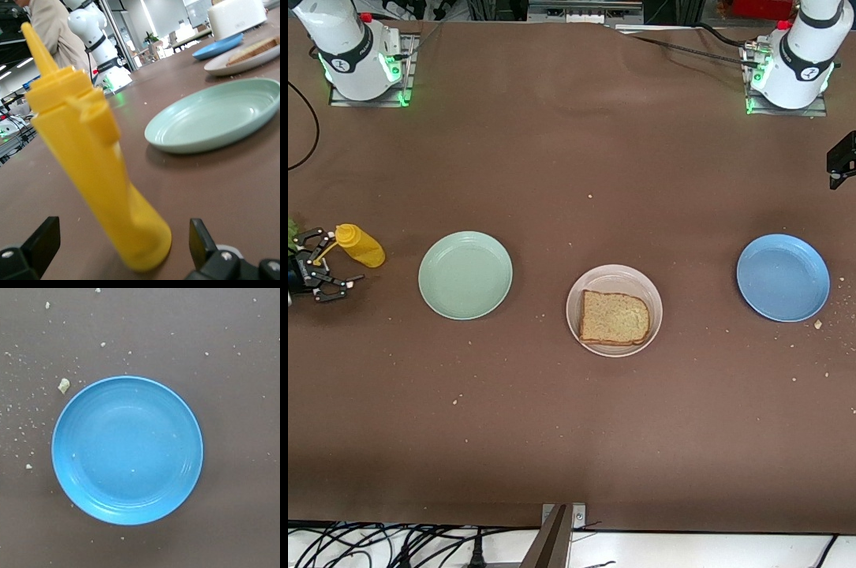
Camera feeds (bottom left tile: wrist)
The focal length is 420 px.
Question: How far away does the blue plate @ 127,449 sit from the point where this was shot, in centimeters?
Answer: That's 56.1 centimeters.

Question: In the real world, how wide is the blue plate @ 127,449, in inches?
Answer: Somewhere near 7.8 inches.

